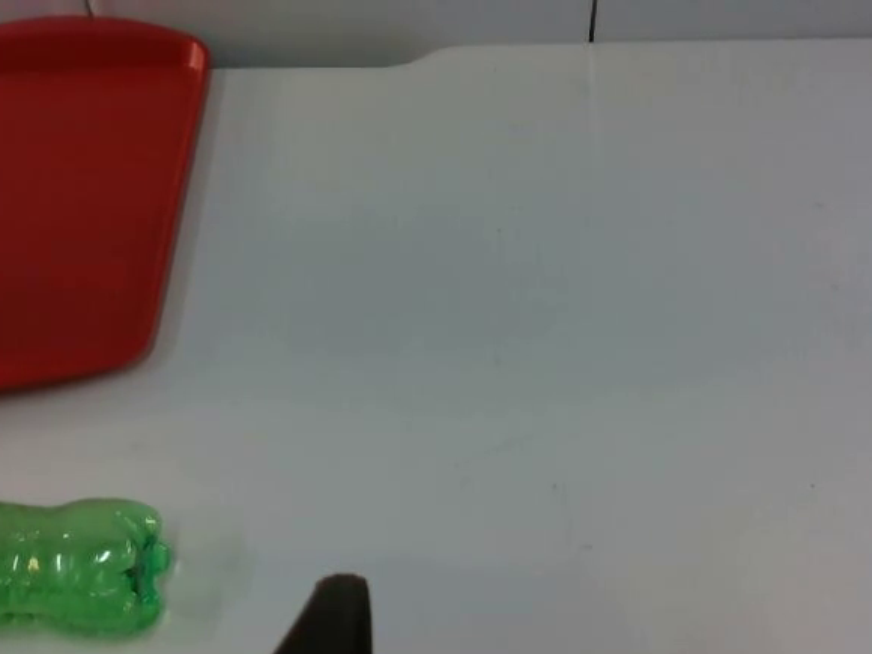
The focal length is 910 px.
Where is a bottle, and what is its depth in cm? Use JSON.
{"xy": [75, 567], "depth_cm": 39.7}
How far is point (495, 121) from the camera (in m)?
0.66
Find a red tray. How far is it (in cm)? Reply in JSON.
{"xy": [66, 116], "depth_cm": 68.9}
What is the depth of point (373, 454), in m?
0.48
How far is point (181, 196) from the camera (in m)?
0.61
